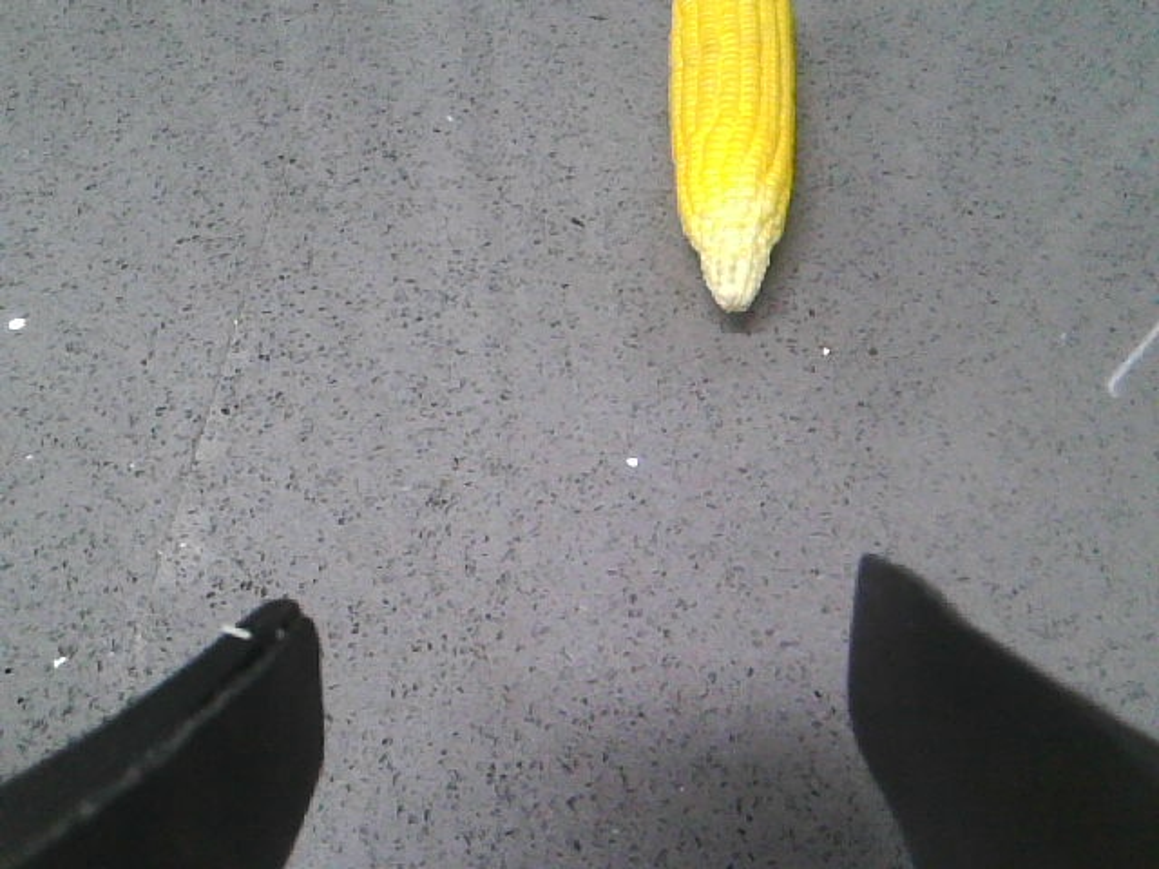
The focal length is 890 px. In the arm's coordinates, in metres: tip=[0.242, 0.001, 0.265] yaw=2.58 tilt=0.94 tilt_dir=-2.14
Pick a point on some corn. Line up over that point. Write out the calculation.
Corn: at (730, 53)
Spot straight below the gripper: (594, 839)
Offset right in the image ≈ 0.059 m
Offset up in the image ≈ 0.271 m
Image right, in the arm's axes = (cos(yaw), sin(yaw)) = (cos(2.58), sin(2.58)) = (-0.846, 0.533)
Image up, in the arm's axes = (-sin(yaw), cos(yaw)) = (-0.533, -0.846)
Move = offset right * image right + offset up * image up = 0.059 * (-0.846, 0.533) + 0.271 * (-0.533, -0.846) = (-0.194, -0.198) m
Target = tip + move = (0.242, 0.001) + (-0.194, -0.198) = (0.048, -0.197) m
Distance to move = sqrt((-0.194)^2 + (-0.198)^2) = 0.277 m
Lined up already (within 0.02 m)? 0.277 >= 0.02, so no
